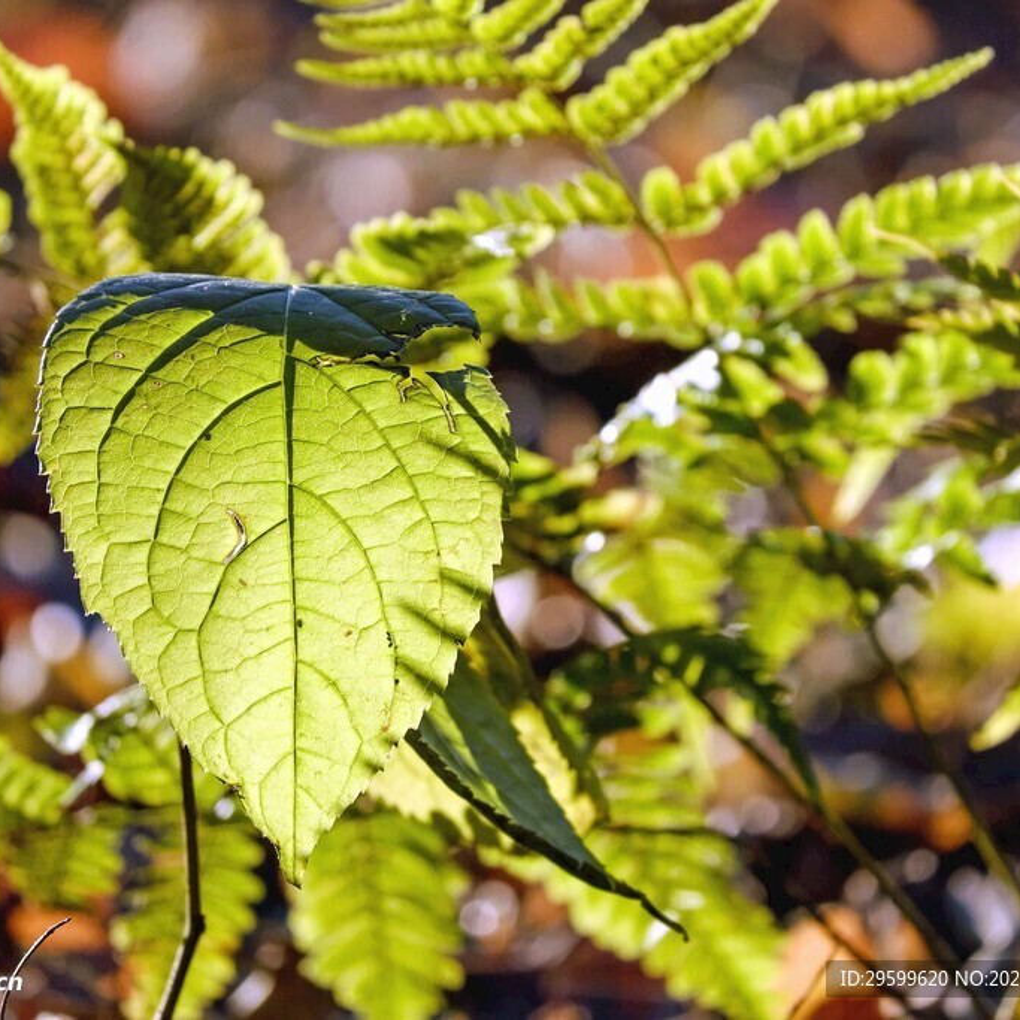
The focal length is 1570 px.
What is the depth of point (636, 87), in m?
0.320
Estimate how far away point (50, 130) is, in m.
0.327
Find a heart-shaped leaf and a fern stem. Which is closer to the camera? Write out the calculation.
Heart-shaped leaf: pixel (274, 517), depth ≈ 20.9 cm
Fern stem: pixel (919, 725), depth ≈ 32.6 cm
Depths: 20.9 < 32.6
Answer: heart-shaped leaf
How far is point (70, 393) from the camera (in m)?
0.209
